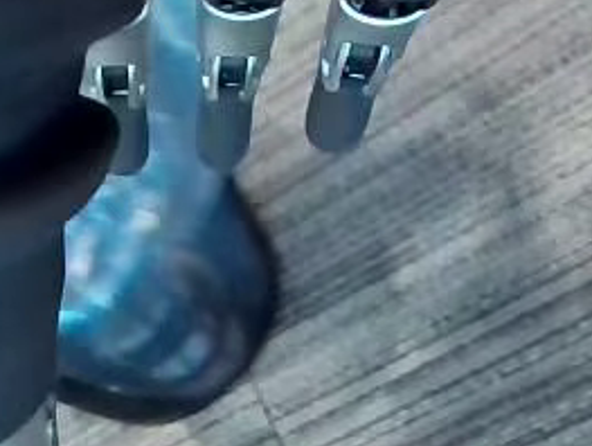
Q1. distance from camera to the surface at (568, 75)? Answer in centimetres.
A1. It's roughly 45.2 cm from the lens.

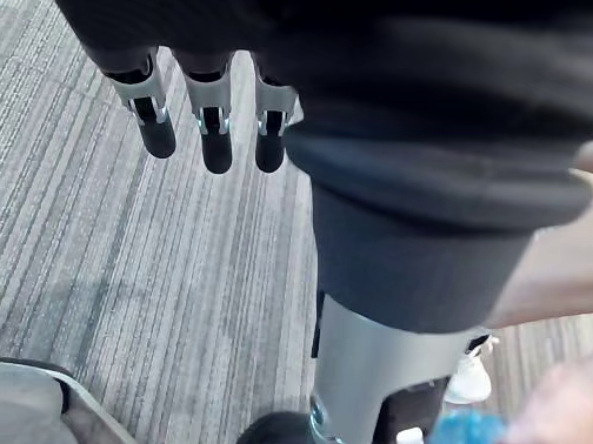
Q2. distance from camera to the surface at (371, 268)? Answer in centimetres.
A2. It's roughly 6.3 cm from the lens.

